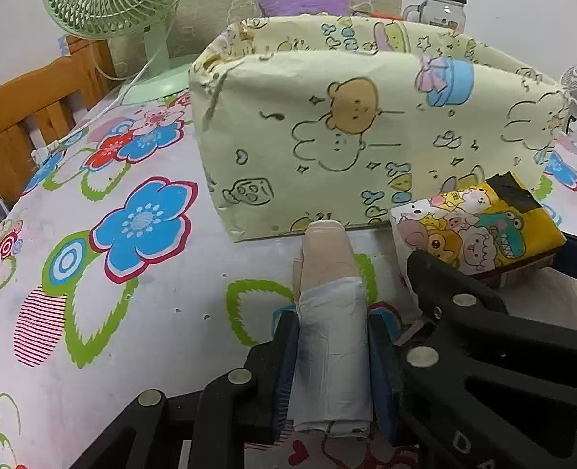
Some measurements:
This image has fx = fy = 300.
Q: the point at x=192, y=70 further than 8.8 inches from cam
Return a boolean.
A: False
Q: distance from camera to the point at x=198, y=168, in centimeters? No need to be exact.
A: 23 centimeters
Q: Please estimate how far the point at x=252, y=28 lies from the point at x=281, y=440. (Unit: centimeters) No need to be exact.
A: 27 centimeters
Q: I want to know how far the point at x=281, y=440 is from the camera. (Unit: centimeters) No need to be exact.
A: 10 centimeters
